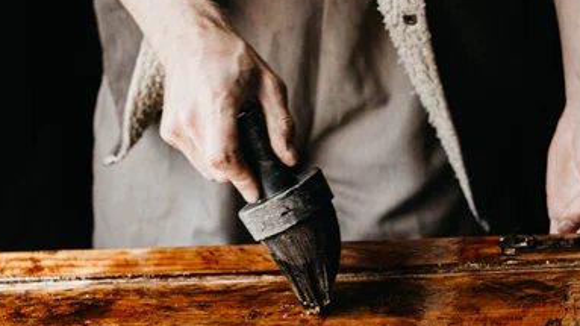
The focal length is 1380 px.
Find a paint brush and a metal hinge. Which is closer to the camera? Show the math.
Paint brush: at (291, 216), depth ≈ 102.7 cm
Metal hinge: at (553, 244), depth ≈ 116.0 cm
Depths: 102.7 < 116.0
Closer to the camera: paint brush
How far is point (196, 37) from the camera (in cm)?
107.8
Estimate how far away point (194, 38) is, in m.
1.08
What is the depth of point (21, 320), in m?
1.10
